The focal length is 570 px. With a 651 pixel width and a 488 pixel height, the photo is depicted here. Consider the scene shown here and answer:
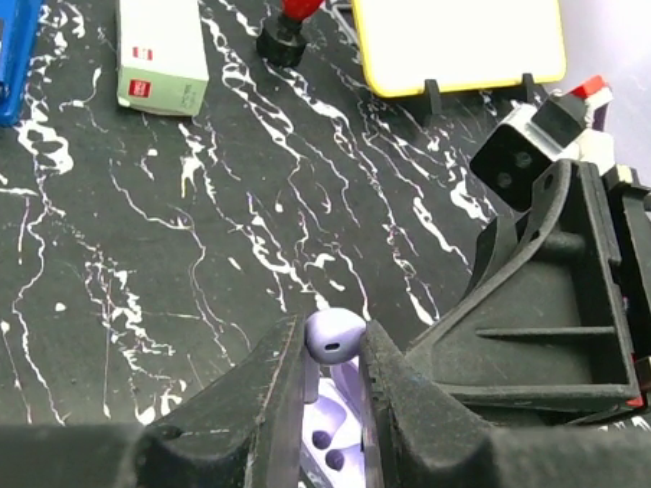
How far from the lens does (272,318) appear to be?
0.341 meters

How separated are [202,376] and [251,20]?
13.01 inches

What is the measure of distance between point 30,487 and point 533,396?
17.7 cm

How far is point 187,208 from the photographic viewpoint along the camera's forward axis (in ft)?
1.187

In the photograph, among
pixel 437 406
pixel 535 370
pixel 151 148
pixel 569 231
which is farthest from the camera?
pixel 151 148

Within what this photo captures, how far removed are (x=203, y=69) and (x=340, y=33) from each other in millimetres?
206

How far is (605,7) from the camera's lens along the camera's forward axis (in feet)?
2.052

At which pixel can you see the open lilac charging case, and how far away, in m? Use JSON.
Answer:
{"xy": [337, 444], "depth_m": 0.184}

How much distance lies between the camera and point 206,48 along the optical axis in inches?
17.97

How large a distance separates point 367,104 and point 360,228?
142mm

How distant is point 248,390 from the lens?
0.091 meters

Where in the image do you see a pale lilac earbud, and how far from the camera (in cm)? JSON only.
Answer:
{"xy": [333, 333], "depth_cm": 14.0}

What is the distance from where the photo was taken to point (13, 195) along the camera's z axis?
0.320 metres

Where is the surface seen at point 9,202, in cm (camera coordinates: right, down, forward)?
(-17.6, -2.3, 31.6)

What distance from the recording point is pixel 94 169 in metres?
0.351

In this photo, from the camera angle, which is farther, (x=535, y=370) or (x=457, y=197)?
(x=457, y=197)

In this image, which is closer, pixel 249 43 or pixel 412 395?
pixel 412 395

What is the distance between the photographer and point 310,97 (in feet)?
1.552

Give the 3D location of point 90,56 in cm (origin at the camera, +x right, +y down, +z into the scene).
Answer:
(-16.5, -13.1, 40.2)
